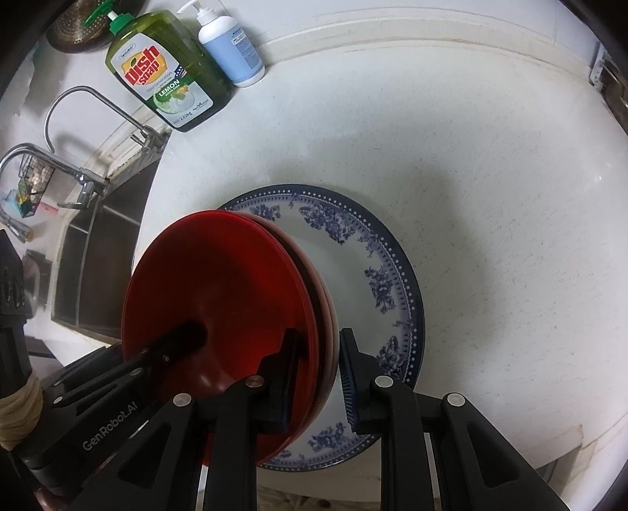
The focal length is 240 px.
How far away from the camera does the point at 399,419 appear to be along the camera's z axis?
2.23 inches

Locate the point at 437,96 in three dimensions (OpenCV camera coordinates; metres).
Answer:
(0.130, -0.189, 0.189)

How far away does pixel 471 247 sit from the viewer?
0.152 metres

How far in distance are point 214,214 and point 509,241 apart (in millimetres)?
200

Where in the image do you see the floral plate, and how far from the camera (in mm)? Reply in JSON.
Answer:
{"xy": [377, 283], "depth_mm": 144}

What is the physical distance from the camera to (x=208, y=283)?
0.465 feet

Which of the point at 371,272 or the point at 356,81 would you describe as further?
the point at 356,81

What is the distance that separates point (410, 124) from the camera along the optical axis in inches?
7.45

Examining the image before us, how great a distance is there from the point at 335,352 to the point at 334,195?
0.357 ft

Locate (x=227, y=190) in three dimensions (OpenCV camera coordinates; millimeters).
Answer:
(-94, -83, 231)

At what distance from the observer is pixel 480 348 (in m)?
0.134

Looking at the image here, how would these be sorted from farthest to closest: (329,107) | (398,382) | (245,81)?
(245,81)
(329,107)
(398,382)

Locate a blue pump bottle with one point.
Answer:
(232, 51)

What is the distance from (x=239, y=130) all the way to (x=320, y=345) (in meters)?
0.282

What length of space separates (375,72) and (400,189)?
0.610 ft

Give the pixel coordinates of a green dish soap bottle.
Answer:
[165,87]

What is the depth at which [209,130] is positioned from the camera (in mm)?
278

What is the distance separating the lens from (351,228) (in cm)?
15.6

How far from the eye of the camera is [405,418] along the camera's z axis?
0.057m

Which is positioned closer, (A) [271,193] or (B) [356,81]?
(A) [271,193]
